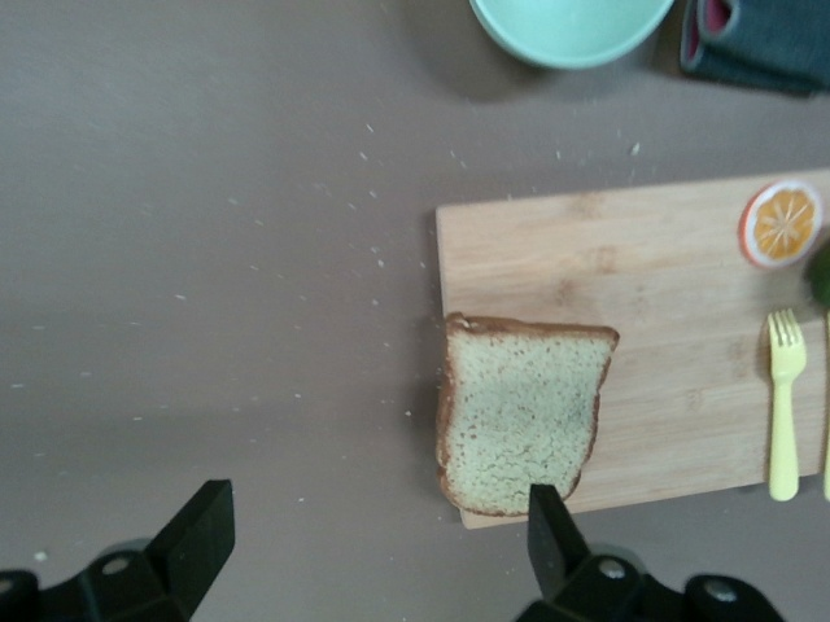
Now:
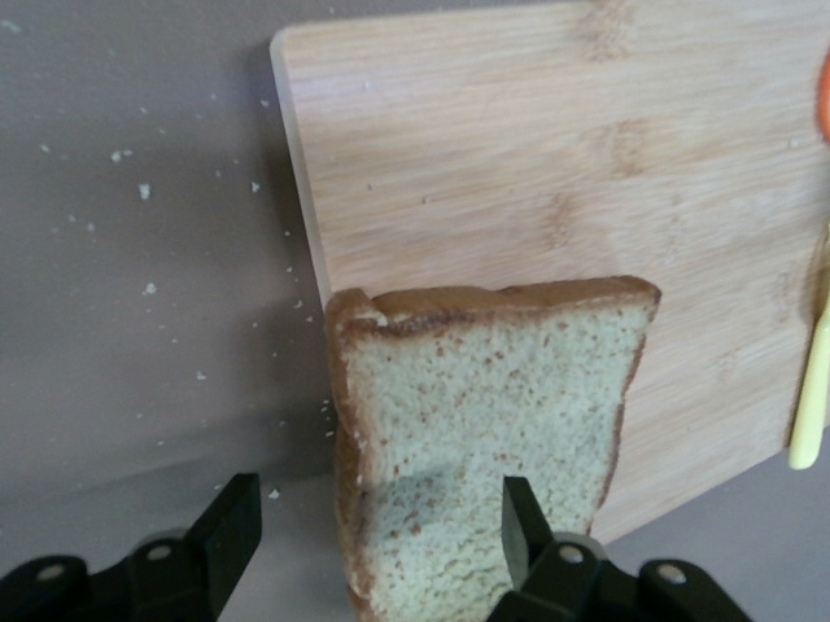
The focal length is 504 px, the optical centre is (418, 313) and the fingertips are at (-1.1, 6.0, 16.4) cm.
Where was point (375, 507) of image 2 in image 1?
[455, 416]
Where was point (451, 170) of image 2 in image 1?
[508, 264]
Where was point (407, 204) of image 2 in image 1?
[486, 277]
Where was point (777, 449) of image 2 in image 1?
[758, 479]
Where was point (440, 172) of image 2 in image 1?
[502, 265]
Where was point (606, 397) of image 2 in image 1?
[586, 389]
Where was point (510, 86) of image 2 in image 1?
[537, 230]
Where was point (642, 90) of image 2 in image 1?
[611, 232]
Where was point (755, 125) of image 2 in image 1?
[693, 251]
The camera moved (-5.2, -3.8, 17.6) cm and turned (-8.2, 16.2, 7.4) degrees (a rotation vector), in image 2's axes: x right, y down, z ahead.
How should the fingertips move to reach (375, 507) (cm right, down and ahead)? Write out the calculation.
Match in image 1: (455, 416)
Lens distortion: small
Without the rotation = (455, 416) rotated by (8.2, -16.2, -7.4) degrees = (320, 347)
Disparity in y = 347 - 507 = -160 px
Pixels from centre = 347 - 313 = 34 px
Depth = (focal length * move down - pixels from centre * move ahead) / disparity = (504 * (-3.8) - 34 * 17.6) / (-160) = (-1915.2 - 598.4) / (-160) = -2513.6 / (-160) = 15.7 cm
Right of the camera = (x - centre x) * depth / focal length = (375 - 418) * 15.7 / 504 = -1.3 cm
Down from the camera = (y - centre y) * depth / focal length = (507 - 313) * 15.7 / 504 = 6.0 cm
Offset = (right, down, depth) - fingertips = (-1.3, 6.0, 15.7) - (-1.1, 6.0, 16.4) = (-0.2, 0.0, -0.7) cm
Between the fingers? yes
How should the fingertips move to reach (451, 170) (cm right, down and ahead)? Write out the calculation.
Match in image 1: (508, 264)
Lens distortion: small
Without the rotation = (508, 264) rotated by (8.2, -16.2, -7.4) degrees = (353, 188)
Disparity in x = 353 - 451 = -98 px
Pixels from centre = 353 - 418 = -65 px
Depth = (focal length * move right - pixels from centre * move ahead) / disparity = (504 * (-5.2) - (-65) * 17.6) / (-98) = (-2620.8 - (-1144)) / (-98) = -1476.8 / (-98) = 15.1 cm
Right of the camera = (x - centre x) * depth / focal length = (451 - 418) * 15.1 / 504 = 1.0 cm
Down from the camera = (y - centre y) * depth / focal length = (170 - 313) * 15.1 / 504 = -4.3 cm
Offset = (right, down, depth) - fingertips = (1.0, -4.3, 15.1) - (-1.1, 6.0, 16.4) = (2.1, -10.3, -1.3) cm
Between the fingers? no
